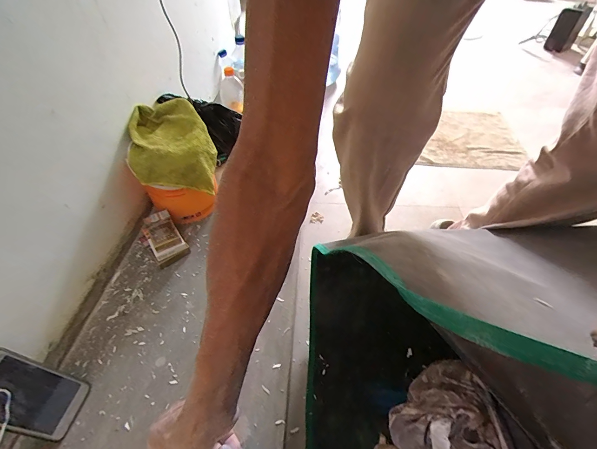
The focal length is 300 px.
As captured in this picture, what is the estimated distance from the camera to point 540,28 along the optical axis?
150.3cm

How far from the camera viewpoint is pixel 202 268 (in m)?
0.601

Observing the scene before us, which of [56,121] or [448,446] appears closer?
[448,446]

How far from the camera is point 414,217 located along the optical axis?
2.666 feet

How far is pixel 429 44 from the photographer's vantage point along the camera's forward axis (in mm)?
299

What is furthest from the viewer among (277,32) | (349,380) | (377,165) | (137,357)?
(349,380)

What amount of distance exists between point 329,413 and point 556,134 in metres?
1.430

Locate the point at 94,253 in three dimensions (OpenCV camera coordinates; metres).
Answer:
(-0.401, 0.057, 0.586)

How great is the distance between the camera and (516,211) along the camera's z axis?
450 mm

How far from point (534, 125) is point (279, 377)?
1.518 metres

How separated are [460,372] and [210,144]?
603mm

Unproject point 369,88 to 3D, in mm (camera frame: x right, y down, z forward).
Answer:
(75, -143, 314)

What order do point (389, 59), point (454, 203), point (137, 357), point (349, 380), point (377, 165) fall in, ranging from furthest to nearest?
1. point (454, 203)
2. point (349, 380)
3. point (137, 357)
4. point (377, 165)
5. point (389, 59)

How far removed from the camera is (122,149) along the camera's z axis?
56.3cm

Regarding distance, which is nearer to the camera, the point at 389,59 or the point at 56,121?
the point at 389,59

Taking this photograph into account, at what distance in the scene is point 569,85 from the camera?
1298mm

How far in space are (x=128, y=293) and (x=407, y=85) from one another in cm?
56.4

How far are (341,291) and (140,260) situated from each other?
412mm

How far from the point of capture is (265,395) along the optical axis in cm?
43.8

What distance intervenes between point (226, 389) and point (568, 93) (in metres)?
1.740

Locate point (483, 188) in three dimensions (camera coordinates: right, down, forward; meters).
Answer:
(0.546, -0.105, 0.882)

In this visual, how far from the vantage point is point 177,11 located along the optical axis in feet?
2.571

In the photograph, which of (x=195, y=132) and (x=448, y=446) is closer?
(x=448, y=446)
